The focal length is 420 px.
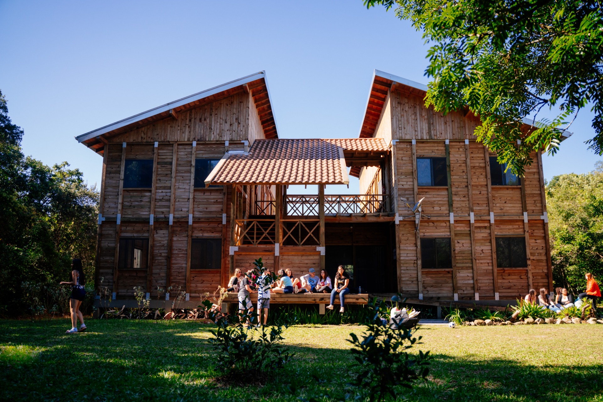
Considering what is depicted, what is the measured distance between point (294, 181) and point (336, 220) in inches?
132

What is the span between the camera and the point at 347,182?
1345 centimetres

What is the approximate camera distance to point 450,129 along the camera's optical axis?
16.8 m

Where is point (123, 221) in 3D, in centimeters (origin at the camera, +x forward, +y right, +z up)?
(1634, -691, -79)

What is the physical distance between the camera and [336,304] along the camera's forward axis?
1263 centimetres

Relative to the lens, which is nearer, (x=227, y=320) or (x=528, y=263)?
(x=227, y=320)

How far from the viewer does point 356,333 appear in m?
9.92

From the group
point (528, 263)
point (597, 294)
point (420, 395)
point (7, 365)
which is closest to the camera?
point (420, 395)

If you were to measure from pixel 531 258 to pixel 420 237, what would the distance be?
4260 millimetres

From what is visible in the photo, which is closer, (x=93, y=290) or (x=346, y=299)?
(x=346, y=299)

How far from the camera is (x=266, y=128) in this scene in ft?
72.1

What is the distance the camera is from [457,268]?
626 inches

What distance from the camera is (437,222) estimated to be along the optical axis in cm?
1620

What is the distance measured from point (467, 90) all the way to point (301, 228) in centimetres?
960

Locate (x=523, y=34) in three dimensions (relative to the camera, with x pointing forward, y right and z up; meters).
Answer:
(7.14, 3.77, 2.83)

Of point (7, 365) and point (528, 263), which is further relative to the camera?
point (528, 263)

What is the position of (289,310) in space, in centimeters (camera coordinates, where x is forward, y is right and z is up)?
(1241, -36, -322)

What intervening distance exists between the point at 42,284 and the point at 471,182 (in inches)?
659

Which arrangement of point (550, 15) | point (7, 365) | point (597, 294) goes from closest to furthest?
point (7, 365), point (550, 15), point (597, 294)

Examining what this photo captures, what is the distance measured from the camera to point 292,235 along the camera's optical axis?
1557 centimetres

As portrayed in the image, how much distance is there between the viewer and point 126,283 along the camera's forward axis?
52.4ft

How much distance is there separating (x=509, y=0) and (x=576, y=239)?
1920 cm

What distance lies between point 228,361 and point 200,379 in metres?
0.37
